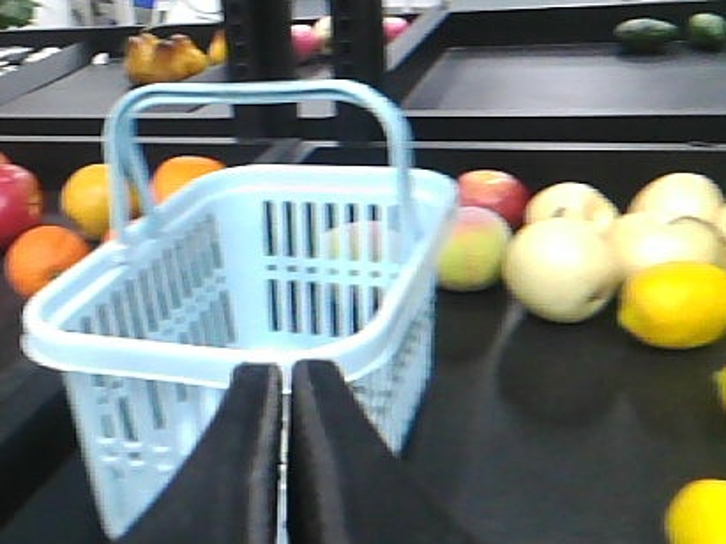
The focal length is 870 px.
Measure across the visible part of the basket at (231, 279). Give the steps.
Real size ≈ 26.5 cm
Edge pixels: (24, 343), (451, 212)
Apparent size = √((451 − 24)² + (343 − 212)²) = 447 px
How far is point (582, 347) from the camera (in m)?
0.662
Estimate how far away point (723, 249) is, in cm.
69.9
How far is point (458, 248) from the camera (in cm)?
74.6
